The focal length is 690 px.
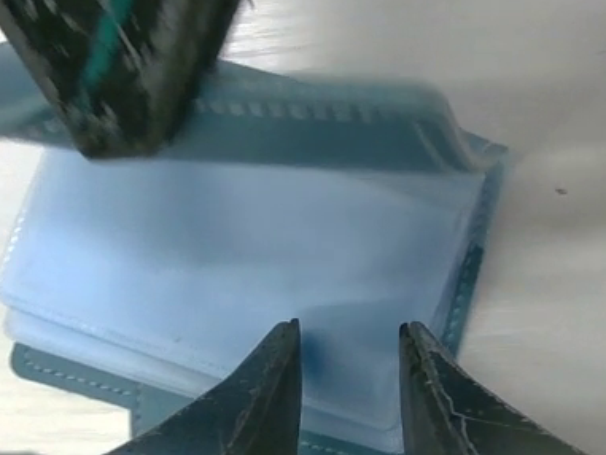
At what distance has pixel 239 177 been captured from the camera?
0.165 m

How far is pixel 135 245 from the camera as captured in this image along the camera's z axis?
17.0cm

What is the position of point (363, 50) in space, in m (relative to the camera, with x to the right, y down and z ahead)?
(0.015, -0.042, 0.165)

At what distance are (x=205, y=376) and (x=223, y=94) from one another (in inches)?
3.68

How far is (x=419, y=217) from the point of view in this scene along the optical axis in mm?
157

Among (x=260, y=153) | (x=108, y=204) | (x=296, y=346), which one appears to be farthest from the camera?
(x=108, y=204)

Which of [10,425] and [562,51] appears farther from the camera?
[10,425]

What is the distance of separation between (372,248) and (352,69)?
1.71 inches

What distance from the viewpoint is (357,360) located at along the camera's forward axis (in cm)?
15.8

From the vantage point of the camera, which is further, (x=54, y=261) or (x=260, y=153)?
(x=54, y=261)

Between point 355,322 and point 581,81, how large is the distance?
0.076 metres

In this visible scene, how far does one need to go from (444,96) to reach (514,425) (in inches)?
3.68

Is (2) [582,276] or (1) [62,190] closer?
(2) [582,276]

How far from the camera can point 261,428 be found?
89 mm

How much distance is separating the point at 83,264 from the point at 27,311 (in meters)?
0.019

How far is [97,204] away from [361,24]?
78 millimetres

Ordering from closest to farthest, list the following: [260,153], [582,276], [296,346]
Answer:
[260,153] < [296,346] < [582,276]

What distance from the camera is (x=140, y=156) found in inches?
3.65

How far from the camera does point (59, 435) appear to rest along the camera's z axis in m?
0.175

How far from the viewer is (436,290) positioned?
155 millimetres

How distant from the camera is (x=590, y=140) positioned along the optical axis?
0.503ft

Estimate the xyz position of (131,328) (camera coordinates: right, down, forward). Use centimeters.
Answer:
(-4.1, 2.5, 17.0)

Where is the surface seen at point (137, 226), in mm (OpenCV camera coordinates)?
(-40, 0, 171)
